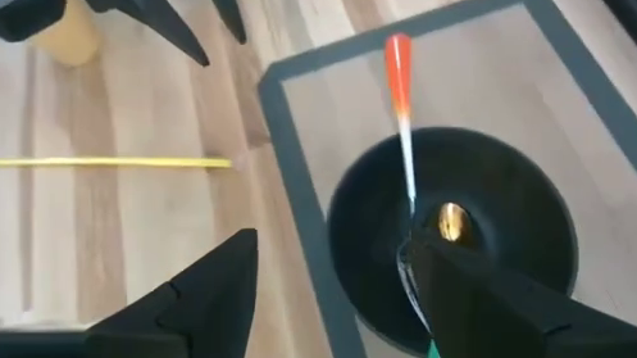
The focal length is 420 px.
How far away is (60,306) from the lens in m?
0.349

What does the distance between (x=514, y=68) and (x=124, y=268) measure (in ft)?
1.277

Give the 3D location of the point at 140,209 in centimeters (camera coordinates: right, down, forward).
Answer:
(-16.4, 2.8, 37.4)

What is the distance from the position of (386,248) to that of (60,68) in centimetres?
40.5

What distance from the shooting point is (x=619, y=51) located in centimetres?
37.4

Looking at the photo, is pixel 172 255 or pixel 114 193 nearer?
pixel 172 255

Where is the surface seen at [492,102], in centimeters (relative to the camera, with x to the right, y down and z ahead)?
(15.2, -6.7, 37.1)

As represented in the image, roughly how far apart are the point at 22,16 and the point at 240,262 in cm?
20.8

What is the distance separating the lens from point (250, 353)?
1.047 feet

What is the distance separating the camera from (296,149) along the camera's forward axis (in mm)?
377

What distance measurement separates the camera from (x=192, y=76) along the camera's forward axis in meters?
0.422

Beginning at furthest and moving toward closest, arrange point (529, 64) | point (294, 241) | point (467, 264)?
point (529, 64) > point (294, 241) > point (467, 264)

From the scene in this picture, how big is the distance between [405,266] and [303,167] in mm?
121

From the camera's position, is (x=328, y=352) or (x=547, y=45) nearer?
(x=328, y=352)

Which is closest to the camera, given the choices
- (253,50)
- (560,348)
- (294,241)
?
(560,348)

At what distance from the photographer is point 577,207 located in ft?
1.085

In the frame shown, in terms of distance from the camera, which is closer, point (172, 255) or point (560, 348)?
point (560, 348)

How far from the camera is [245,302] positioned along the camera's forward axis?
0.089 m

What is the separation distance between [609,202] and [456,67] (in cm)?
16.5

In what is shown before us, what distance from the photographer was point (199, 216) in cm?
36.5

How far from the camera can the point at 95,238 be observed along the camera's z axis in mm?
369

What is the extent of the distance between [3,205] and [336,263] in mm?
345

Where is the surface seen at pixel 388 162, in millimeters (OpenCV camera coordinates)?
(49, -12, 293)
